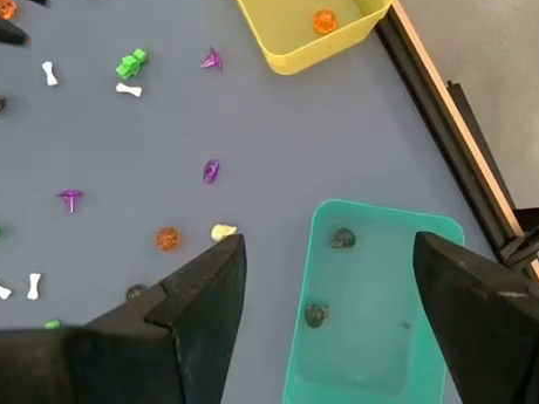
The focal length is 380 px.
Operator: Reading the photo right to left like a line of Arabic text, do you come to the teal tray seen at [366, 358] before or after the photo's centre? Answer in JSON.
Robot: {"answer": "before"}
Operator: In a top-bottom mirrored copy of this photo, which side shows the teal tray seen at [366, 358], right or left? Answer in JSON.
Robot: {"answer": "right"}
